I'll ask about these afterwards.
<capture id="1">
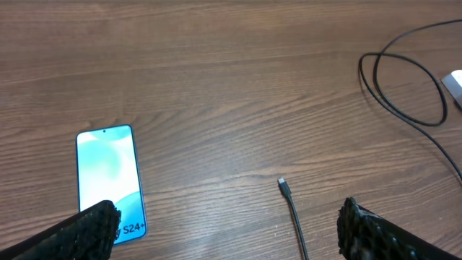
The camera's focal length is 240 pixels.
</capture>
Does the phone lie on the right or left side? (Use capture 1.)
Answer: left
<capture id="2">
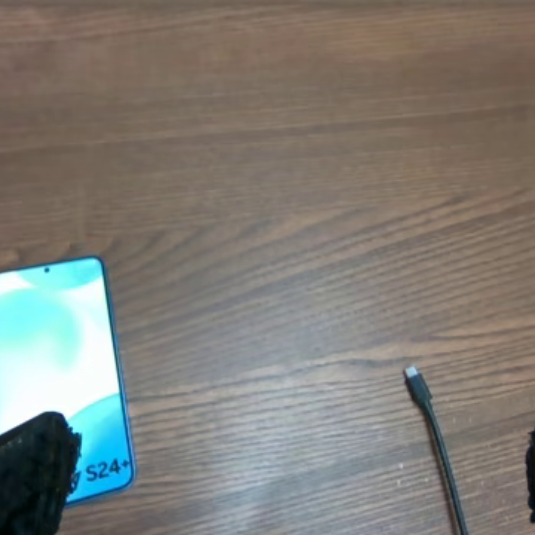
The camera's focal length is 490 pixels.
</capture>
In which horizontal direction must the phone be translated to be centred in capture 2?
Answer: right
